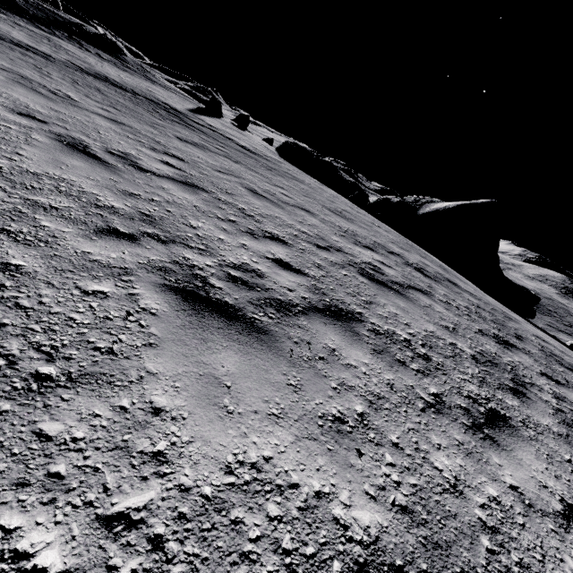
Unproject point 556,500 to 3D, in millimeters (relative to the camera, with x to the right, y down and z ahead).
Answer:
(2451, 1947, 2602)

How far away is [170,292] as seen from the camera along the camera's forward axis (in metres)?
2.68

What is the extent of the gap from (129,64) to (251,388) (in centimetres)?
3471

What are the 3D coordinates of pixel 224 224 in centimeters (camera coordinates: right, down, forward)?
(-105, -105, 486)

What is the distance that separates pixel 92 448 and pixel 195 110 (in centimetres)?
2343

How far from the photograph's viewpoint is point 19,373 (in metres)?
1.52

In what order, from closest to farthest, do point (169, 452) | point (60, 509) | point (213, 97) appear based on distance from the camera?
point (60, 509) < point (169, 452) < point (213, 97)

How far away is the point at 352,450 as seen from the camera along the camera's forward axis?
6.81 feet

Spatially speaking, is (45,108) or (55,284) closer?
(55,284)

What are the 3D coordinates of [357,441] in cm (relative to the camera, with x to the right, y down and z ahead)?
(54, 117, 217)

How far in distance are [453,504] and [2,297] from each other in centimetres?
340

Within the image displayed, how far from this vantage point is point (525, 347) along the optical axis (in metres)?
6.96

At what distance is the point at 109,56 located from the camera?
23.3 m

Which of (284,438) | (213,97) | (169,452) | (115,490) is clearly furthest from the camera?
(213,97)

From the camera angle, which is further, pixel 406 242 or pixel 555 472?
pixel 406 242

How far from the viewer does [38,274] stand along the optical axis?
2.15 meters

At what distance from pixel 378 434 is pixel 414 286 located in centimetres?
538

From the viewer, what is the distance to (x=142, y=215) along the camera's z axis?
3787 millimetres

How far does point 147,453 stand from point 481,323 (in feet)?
25.4

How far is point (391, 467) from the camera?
210 centimetres

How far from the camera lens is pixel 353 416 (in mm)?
2371

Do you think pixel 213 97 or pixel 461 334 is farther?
pixel 213 97

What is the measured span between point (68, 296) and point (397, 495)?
2704 mm
